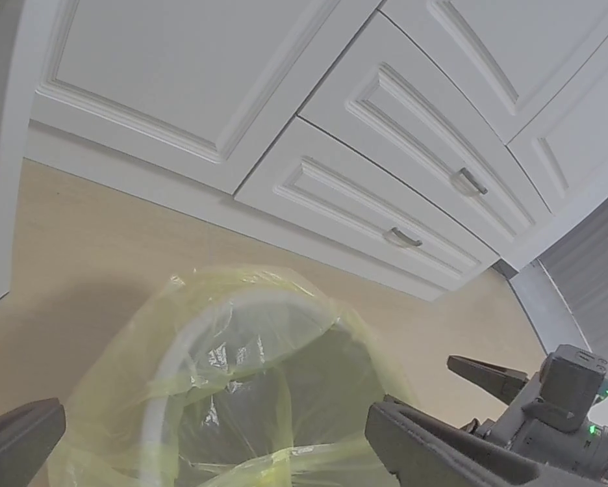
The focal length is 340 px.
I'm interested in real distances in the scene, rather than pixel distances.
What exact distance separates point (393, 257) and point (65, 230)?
694mm

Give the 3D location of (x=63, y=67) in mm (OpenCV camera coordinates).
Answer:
(-294, -232, 326)

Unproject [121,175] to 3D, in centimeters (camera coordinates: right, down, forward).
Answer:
(-29.1, -11.3, 48.5)

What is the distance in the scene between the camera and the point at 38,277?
0.33 metres

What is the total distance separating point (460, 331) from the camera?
3.748 feet

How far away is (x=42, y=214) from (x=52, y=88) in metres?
0.18

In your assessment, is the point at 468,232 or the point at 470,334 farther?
the point at 470,334

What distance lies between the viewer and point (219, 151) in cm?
49.4

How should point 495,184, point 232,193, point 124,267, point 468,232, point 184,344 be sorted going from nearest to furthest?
point 184,344
point 124,267
point 232,193
point 495,184
point 468,232

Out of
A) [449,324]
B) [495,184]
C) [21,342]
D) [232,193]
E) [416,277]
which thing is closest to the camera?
[21,342]

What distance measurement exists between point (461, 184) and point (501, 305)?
1469mm

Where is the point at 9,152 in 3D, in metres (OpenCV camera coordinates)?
(-0.201, -0.066, 0.171)

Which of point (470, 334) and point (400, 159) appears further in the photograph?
point (470, 334)

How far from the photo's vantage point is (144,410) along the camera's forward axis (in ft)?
0.43

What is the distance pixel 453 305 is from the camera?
1.25 m

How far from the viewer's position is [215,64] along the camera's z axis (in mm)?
391

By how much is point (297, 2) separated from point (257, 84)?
119 mm

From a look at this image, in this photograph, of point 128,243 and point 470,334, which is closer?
point 128,243

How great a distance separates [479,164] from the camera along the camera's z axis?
0.65 m

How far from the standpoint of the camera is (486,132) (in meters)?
0.58

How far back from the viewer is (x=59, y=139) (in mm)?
400

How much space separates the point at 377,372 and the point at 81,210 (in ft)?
1.49

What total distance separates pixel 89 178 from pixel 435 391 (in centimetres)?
88.8
